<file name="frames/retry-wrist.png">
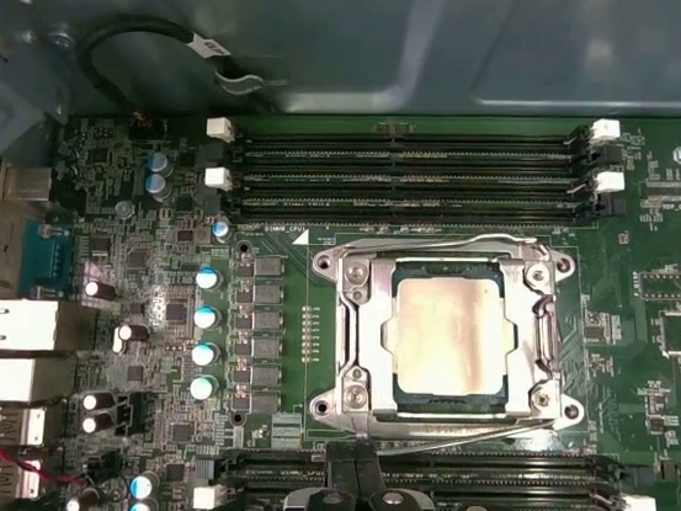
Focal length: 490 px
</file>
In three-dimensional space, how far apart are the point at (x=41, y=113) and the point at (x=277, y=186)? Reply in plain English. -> Estimated: 0.084 metres.
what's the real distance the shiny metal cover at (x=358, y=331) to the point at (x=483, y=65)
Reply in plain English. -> I get 0.105 metres.
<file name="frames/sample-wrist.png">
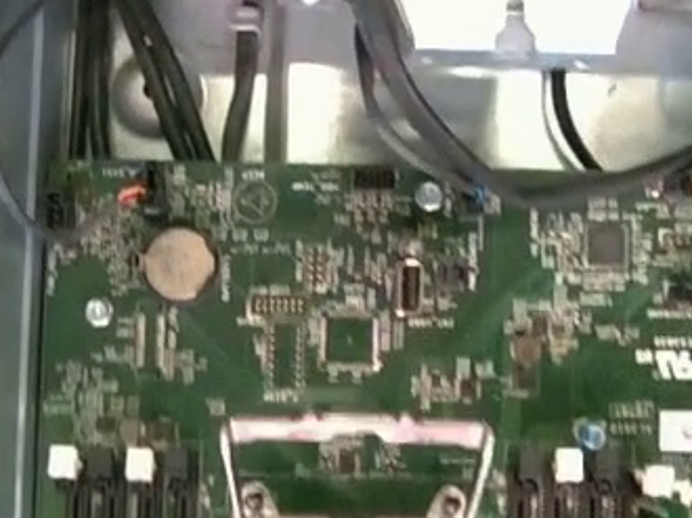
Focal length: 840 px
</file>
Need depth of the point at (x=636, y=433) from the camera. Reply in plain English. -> 0.238 metres or so.
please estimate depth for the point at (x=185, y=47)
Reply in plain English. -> Close to 0.262 metres.
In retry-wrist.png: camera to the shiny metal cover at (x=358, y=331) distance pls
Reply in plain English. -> I'd estimate 0.184 metres.
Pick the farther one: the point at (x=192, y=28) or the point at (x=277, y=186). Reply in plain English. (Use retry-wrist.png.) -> The point at (x=277, y=186), it's more distant.
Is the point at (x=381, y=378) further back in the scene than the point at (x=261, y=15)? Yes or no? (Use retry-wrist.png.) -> yes
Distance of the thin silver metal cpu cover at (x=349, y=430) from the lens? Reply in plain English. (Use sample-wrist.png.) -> Looks like 0.235 metres.
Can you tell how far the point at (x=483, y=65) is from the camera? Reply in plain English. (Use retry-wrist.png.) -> The point at (x=483, y=65) sits about 0.176 metres away.
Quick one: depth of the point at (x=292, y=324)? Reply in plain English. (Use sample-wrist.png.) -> It's about 0.239 metres away.
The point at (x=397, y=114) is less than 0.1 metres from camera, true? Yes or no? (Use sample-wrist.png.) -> no
